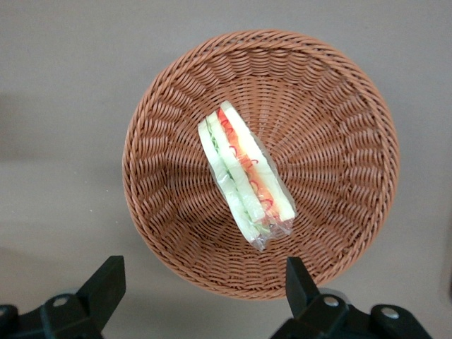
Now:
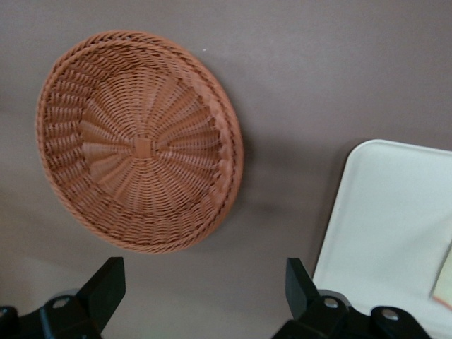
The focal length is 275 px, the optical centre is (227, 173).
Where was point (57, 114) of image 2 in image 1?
[147, 146]
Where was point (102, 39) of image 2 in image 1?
[219, 44]
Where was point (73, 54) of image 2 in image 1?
[179, 66]
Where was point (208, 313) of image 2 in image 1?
out of view
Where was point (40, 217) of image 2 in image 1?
hidden
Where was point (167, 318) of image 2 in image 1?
out of view
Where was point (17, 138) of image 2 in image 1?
[70, 190]
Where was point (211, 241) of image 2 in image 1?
hidden
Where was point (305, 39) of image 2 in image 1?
[426, 24]
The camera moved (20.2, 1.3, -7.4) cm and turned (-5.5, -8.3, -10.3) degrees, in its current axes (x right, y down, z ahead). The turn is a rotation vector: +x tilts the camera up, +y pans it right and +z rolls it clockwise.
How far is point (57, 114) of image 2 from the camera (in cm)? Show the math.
In image 1: (147, 146)
Lens distortion: small
Corrected for the turn = (147, 146) rotated by (5.5, 8.3, 10.3) degrees = (196, 110)
Disparity in x = 196 - 57 = 139 px
Pixels from centre = 196 - 227 = -31 px
Depth = (focal length · move right - pixels from centre · move ahead) / disparity = (275 · 20.2 - (-31) · (-7.4)) / 139 = (5555 - 229.4) / 139 = 5325.6 / 139 = 38.3 cm
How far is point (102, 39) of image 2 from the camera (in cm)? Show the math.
In image 1: (219, 44)
Lens distortion: small
Corrected for the turn = (219, 44) rotated by (5.5, 8.3, 10.3) degrees = (287, 13)
Disparity in x = 287 - 102 = 185 px
Pixels from centre = 287 - 227 = 60 px
Depth = (focal length · move right - pixels from centre · move ahead) / disparity = (275 · 20.2 - 60 · (-7.4)) / 185 = (5555 - (-444)) / 185 = 5999 / 185 = 32.4 cm
